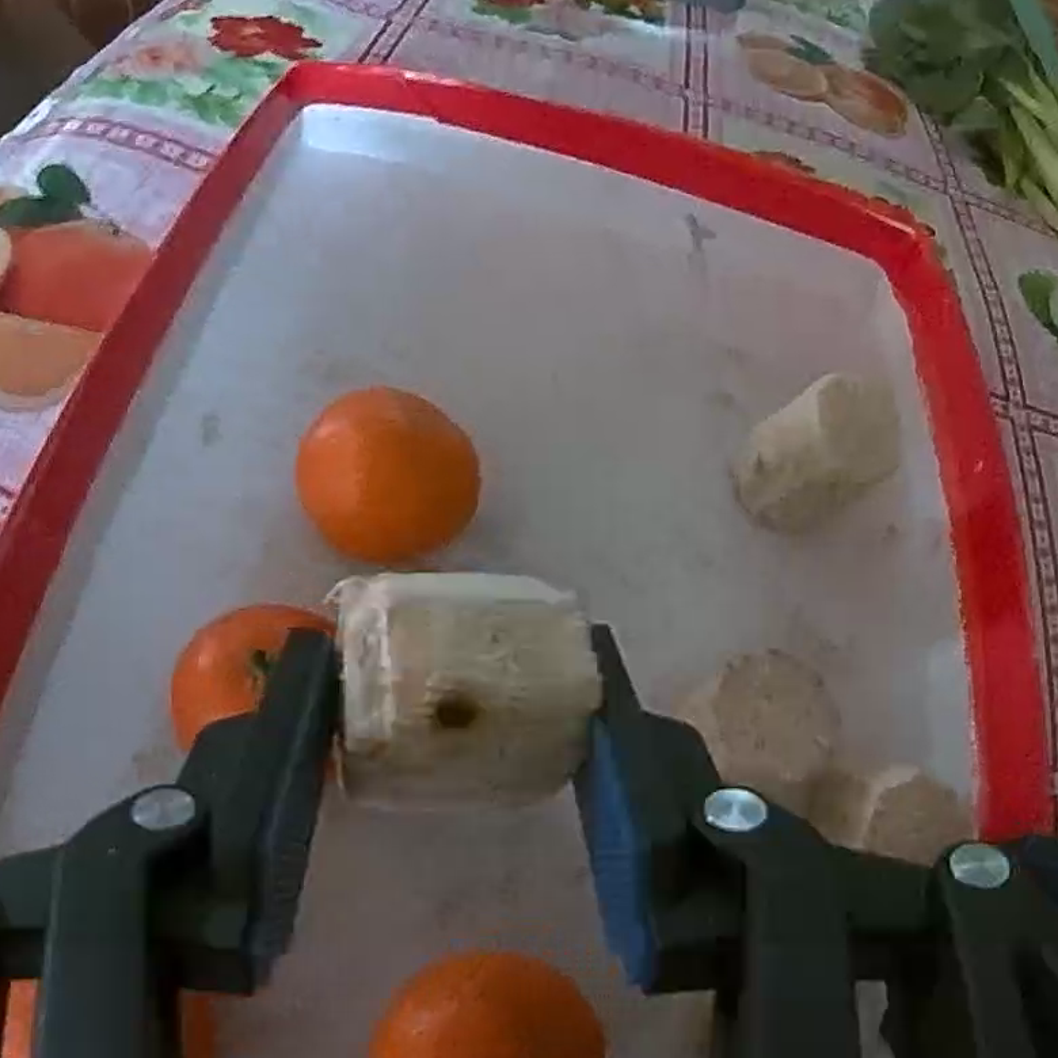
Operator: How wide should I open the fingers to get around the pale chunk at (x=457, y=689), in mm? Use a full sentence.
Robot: For the pale chunk at (x=457, y=689), the width is 33 millimetres.
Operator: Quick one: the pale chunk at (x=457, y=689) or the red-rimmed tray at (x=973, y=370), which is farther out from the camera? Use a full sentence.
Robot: Comparing how far the red-rimmed tray at (x=973, y=370) and the pale chunk at (x=457, y=689) are from the camera, the farther is the red-rimmed tray.
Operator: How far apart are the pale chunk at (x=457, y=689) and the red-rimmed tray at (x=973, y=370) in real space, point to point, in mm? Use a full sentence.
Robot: The 3D distance between the pale chunk at (x=457, y=689) and the red-rimmed tray at (x=973, y=370) comes to 169 millimetres.
